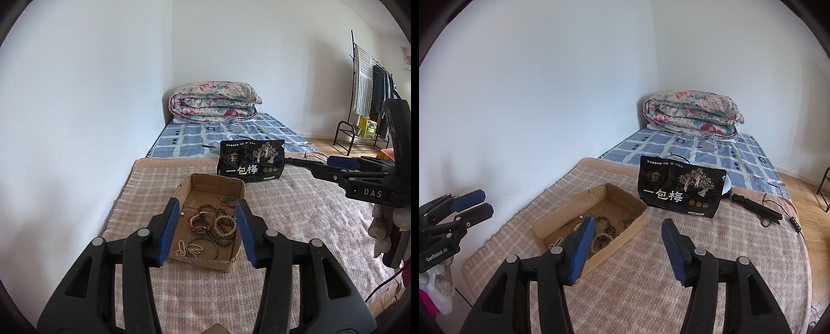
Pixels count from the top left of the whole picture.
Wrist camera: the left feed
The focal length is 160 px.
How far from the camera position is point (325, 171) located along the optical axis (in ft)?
0.51

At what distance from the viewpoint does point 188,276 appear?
0.26 meters

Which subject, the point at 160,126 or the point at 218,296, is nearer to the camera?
the point at 218,296

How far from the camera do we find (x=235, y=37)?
1266 mm

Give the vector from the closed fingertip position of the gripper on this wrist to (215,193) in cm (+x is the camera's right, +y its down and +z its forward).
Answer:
(2.9, 6.4, 35.4)

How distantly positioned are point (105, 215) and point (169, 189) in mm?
232

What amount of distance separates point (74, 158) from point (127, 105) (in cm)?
35.0

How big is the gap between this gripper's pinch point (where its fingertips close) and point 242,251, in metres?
0.26

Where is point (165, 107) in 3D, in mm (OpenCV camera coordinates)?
(-334, -451, 1225)

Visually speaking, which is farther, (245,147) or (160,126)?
(160,126)

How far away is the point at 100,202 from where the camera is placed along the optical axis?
36.8 centimetres

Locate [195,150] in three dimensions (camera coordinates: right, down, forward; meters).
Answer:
(-0.055, -0.059, 0.792)

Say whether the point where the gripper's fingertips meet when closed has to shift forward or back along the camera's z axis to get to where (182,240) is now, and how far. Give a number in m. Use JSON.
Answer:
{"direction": "forward", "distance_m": 0.200}

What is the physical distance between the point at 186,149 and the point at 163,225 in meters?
0.74

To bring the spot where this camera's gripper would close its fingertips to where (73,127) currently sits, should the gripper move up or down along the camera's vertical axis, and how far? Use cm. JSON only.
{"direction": "up", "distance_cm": 11.2}

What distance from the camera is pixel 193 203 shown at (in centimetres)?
44.5

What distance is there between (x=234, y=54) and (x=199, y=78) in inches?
18.19

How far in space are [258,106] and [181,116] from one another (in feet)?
3.14

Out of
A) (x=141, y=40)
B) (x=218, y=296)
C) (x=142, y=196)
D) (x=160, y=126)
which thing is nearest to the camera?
(x=218, y=296)

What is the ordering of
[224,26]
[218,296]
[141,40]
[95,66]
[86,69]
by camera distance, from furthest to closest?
1. [224,26]
2. [141,40]
3. [95,66]
4. [86,69]
5. [218,296]

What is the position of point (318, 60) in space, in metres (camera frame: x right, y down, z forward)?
(1.444, -1.308, 1.326)

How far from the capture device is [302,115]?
1716 millimetres

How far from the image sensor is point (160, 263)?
6.0 centimetres

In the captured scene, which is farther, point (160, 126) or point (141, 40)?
point (160, 126)

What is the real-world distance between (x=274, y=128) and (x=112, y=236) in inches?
49.25

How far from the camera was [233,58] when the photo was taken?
4.567ft

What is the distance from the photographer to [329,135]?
1.83 meters
